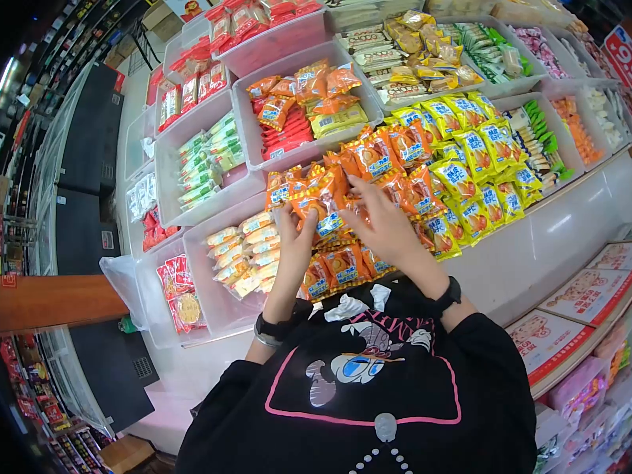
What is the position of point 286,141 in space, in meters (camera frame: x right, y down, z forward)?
(-0.075, -0.235, 0.564)

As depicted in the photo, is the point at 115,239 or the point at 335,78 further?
the point at 115,239

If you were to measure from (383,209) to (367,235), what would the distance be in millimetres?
41

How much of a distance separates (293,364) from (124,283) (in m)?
1.09

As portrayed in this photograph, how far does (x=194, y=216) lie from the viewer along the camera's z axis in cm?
60.5

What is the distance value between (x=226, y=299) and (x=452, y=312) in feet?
2.02

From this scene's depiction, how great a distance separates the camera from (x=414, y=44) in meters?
0.44

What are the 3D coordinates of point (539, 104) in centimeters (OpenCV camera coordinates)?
(70.9, -43.7, 43.8)

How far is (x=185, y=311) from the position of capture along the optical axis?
703 millimetres

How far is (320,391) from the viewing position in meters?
0.19

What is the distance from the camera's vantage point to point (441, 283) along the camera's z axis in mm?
298

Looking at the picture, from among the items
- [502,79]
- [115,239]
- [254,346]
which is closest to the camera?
[254,346]

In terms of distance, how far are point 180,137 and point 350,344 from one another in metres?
0.78

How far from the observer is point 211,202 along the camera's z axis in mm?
605

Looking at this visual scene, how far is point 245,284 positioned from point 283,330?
1.233 feet

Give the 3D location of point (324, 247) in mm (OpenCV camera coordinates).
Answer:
(18, 22, 499)

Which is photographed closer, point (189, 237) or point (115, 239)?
point (189, 237)

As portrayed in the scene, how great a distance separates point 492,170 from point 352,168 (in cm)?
28.8

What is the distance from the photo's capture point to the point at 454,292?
27.8 cm

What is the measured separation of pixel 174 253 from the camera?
2.405ft

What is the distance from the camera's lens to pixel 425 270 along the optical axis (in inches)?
11.95

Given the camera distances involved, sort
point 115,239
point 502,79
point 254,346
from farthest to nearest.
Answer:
point 115,239 → point 502,79 → point 254,346

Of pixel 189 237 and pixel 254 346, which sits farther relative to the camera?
pixel 189 237
